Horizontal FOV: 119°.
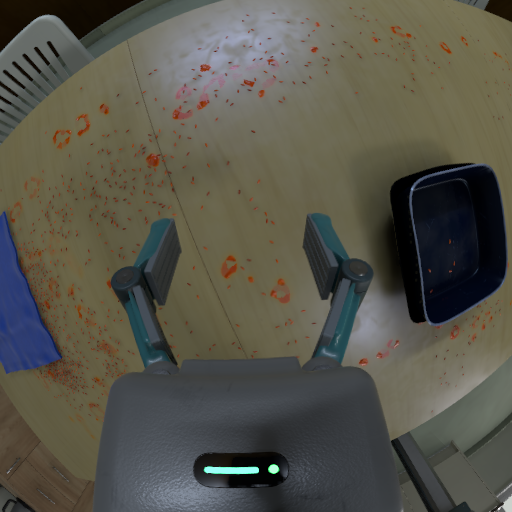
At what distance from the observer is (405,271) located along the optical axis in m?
0.259

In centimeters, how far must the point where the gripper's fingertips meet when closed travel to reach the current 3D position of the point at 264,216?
13.9

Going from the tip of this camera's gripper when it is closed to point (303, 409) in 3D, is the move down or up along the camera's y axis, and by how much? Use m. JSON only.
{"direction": "down", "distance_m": 0.042}

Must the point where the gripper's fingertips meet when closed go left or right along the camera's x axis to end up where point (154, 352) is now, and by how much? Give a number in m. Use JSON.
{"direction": "left", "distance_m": 0.027}

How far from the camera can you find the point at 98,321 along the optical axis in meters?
0.290

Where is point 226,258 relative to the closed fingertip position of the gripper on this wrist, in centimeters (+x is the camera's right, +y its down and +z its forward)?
(-2.5, 1.2, 14.0)

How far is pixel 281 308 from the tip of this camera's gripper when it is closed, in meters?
0.169

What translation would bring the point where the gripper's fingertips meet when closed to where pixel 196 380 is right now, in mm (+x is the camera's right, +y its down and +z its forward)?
(-6, 39, -83)

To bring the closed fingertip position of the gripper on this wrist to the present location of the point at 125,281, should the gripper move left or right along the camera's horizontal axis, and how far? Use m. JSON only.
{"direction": "left", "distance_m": 0.046}

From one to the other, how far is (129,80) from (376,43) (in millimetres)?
351

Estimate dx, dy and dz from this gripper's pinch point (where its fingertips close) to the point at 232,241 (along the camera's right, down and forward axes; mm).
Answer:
(-18, -7, 137)

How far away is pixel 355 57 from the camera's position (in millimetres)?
236

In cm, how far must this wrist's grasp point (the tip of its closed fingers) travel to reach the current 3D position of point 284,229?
14.2

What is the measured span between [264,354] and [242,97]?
0.315 m

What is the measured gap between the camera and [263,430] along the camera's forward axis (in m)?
0.043

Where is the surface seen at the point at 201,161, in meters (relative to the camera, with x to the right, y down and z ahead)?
(-0.062, -0.107, 0.260)

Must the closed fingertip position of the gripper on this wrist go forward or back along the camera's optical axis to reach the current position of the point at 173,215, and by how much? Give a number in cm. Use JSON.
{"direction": "forward", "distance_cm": 13.3}

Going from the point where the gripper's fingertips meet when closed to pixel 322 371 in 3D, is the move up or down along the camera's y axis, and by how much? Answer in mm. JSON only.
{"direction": "down", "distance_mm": 38}

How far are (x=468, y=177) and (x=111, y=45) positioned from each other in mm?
1683

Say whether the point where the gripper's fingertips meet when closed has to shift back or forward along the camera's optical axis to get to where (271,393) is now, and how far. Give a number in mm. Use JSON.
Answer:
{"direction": "back", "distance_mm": 86}
